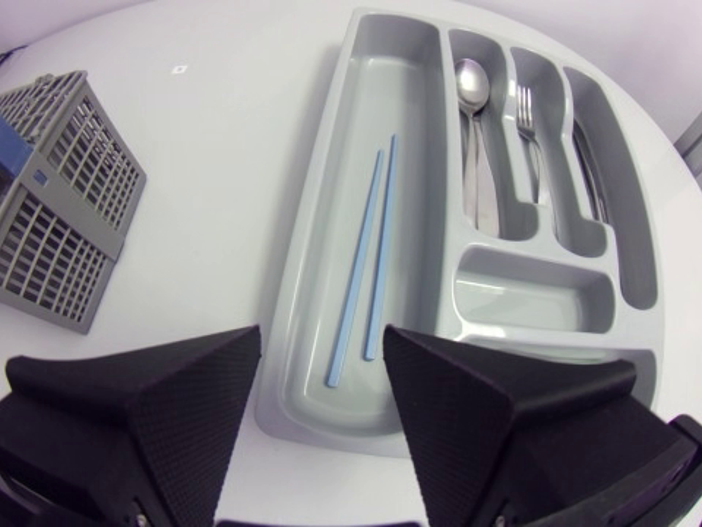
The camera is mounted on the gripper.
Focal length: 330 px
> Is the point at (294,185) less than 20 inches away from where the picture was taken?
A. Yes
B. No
A
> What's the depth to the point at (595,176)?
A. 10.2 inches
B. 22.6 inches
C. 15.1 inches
A
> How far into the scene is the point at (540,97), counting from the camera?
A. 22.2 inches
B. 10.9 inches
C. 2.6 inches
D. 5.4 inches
B
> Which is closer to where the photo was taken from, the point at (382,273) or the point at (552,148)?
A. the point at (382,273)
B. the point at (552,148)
A
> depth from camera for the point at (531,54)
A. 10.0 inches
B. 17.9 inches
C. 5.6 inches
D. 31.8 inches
A
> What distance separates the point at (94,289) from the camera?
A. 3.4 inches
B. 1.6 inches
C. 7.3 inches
C
